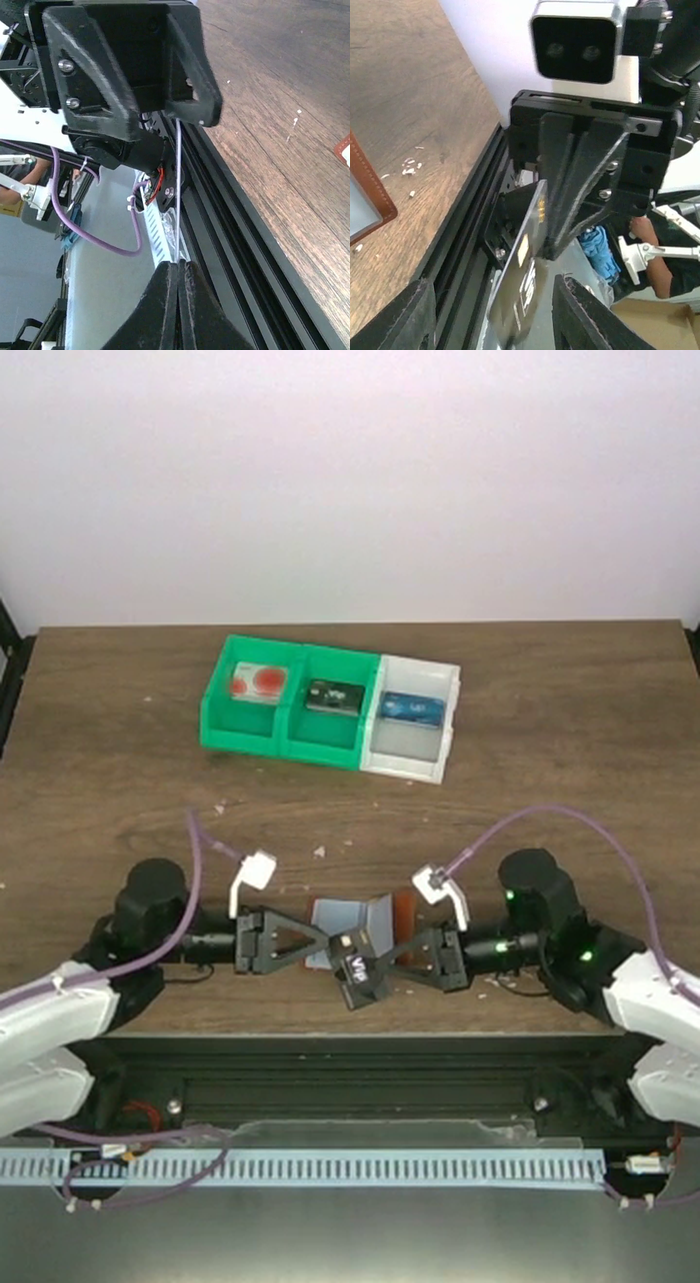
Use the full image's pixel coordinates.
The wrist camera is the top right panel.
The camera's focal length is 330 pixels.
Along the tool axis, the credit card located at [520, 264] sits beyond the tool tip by 23 mm.
